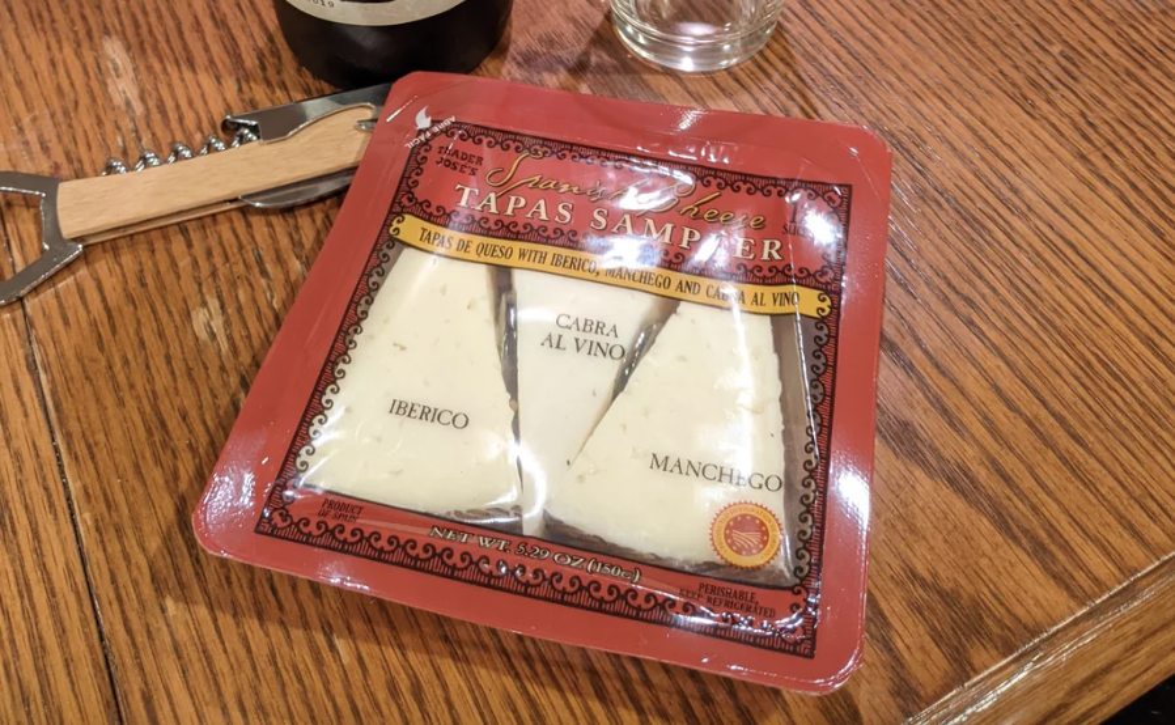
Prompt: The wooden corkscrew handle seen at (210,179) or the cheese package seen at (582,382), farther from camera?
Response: the wooden corkscrew handle

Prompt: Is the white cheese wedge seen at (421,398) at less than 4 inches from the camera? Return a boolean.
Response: false

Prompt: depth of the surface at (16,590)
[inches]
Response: 10.1 inches

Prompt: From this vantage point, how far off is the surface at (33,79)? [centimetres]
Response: 33.8 centimetres

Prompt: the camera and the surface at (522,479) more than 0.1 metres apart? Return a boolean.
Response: true

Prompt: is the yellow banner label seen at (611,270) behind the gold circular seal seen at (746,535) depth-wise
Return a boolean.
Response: true

